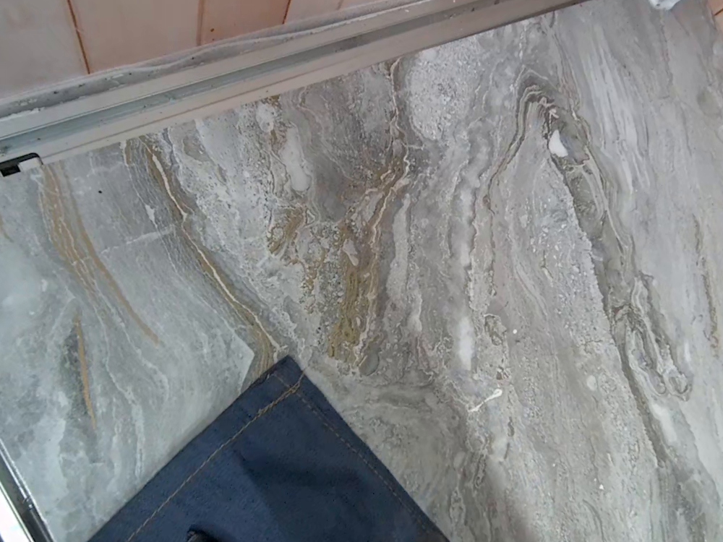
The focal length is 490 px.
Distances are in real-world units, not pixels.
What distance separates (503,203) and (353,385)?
0.171m

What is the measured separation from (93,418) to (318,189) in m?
0.167

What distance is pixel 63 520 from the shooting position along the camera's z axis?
0.235 meters

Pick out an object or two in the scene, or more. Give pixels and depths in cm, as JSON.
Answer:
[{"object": "trousers", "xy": [249, 518], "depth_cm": 24.8}, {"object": "marble counter", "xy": [549, 292], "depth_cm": 35.7}, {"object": "aluminium rails", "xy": [249, 59], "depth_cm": 34.7}]

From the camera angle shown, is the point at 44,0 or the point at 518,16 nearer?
the point at 44,0

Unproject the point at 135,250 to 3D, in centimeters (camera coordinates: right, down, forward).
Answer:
(-11.8, -0.9, 26.9)

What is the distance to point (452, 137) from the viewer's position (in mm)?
355

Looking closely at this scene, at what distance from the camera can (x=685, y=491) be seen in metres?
0.364

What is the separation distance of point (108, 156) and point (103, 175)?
0.035 feet

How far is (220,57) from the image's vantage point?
0.346 meters

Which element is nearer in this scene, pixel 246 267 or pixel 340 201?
pixel 246 267

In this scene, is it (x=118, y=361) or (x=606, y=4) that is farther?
(x=606, y=4)

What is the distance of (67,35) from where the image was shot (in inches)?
11.39

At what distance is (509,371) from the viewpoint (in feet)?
1.085

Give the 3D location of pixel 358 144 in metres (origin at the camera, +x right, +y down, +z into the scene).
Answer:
(-0.001, -0.077, 0.327)

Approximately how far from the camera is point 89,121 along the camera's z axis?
0.998 ft

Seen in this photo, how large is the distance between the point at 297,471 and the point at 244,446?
0.031 m

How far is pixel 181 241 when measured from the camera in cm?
27.8
